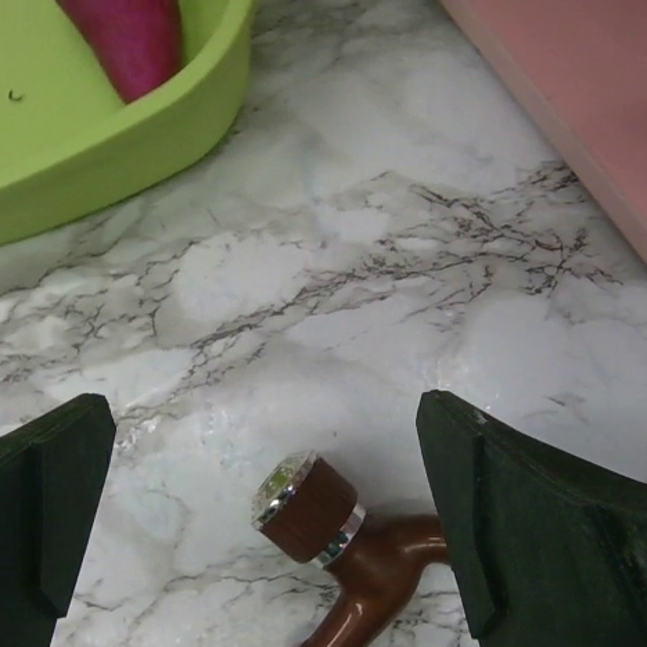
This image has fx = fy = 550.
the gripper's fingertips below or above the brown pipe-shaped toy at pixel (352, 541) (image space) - above
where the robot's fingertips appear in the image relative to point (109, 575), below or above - above
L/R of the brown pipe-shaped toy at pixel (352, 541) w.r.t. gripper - right
